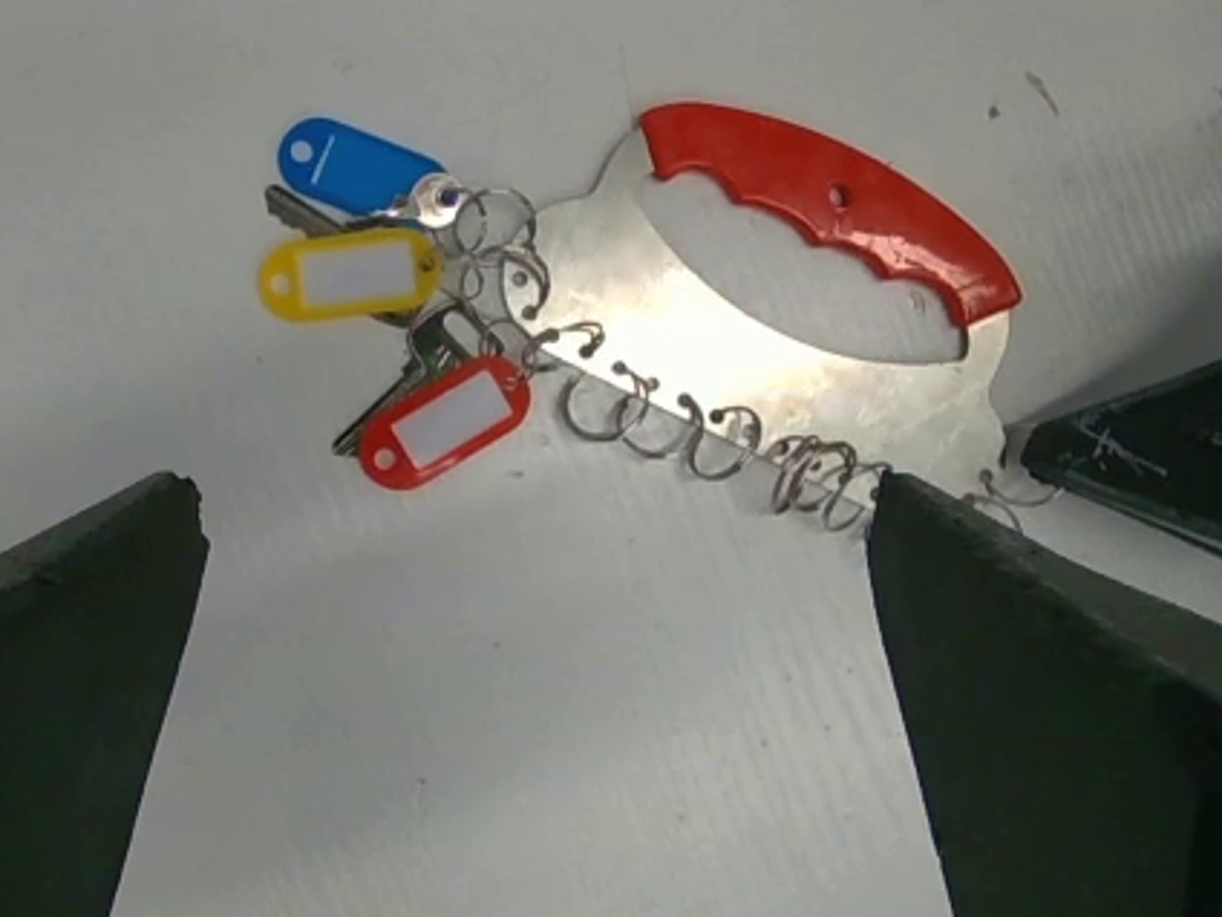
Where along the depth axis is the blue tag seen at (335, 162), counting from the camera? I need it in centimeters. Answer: Roughly 30.6 centimeters.
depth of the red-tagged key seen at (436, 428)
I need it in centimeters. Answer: The depth is 30.4 centimeters.
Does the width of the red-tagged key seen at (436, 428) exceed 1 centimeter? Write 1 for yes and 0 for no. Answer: 1
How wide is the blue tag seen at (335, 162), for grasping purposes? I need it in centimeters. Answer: About 2.2 centimeters.
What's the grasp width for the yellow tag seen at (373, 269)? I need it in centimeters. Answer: I'd say 2.2 centimeters.
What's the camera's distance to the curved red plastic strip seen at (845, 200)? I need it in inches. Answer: Close to 12.5 inches.
